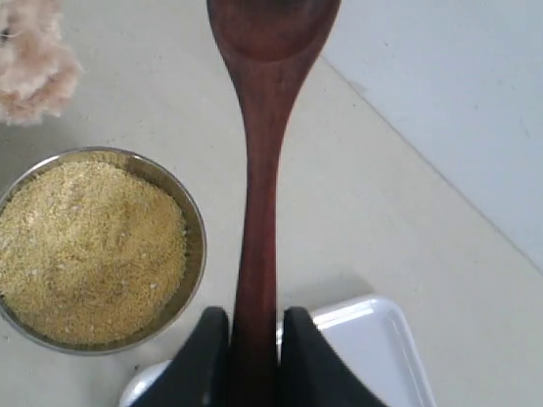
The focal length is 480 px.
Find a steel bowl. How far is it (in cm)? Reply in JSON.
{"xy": [137, 165], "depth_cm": 34.0}
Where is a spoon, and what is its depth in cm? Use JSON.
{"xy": [270, 41], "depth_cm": 13.5}
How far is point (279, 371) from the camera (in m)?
0.10
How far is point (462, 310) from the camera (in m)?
0.48
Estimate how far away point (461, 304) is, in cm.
48.3
